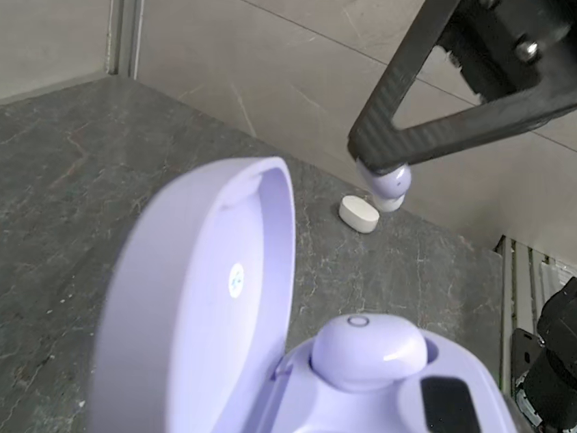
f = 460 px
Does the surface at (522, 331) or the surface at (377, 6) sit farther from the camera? the surface at (377, 6)
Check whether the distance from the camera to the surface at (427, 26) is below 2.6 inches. nope
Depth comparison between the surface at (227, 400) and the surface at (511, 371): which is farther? the surface at (511, 371)
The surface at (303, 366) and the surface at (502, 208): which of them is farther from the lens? the surface at (502, 208)
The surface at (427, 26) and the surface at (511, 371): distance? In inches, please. 18.5 inches
